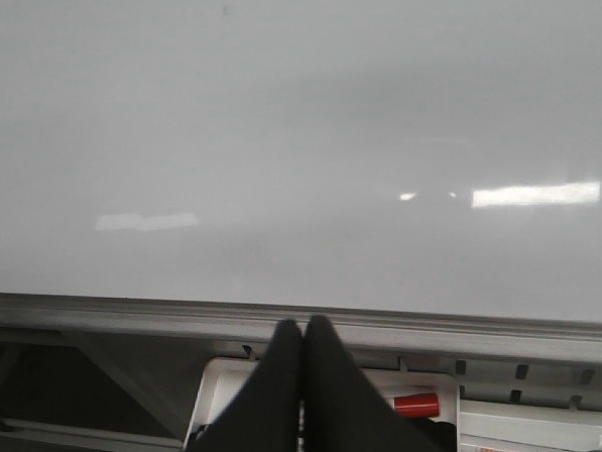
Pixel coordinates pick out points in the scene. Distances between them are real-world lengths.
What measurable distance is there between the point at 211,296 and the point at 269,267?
1.50 inches

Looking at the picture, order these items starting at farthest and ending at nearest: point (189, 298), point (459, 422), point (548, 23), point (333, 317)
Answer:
point (459, 422), point (189, 298), point (333, 317), point (548, 23)

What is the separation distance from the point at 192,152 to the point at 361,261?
0.105m

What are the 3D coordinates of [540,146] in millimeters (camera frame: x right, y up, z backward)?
(105, 35, -215)

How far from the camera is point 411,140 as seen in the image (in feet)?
0.755

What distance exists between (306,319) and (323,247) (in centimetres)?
3.9

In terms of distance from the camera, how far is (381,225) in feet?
0.782

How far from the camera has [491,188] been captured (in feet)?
0.731

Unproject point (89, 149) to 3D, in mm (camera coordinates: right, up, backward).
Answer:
(-117, 42, -277)

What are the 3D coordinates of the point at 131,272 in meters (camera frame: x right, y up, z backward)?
(-0.095, -0.026, -0.280)

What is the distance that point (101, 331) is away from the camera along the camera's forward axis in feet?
0.931

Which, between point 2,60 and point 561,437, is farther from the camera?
point 561,437

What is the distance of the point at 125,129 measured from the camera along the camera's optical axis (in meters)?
0.269

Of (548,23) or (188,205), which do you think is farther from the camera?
(188,205)

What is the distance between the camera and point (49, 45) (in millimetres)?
275

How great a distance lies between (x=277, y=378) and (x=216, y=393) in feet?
1.118

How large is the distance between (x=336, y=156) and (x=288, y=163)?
0.025 meters

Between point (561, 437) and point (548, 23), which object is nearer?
point (548, 23)

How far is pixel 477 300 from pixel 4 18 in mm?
296

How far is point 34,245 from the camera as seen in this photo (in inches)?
11.59

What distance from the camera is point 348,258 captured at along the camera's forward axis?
24.5 cm

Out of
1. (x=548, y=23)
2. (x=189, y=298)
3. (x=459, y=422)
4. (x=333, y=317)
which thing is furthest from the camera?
(x=459, y=422)

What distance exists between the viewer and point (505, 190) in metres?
0.221
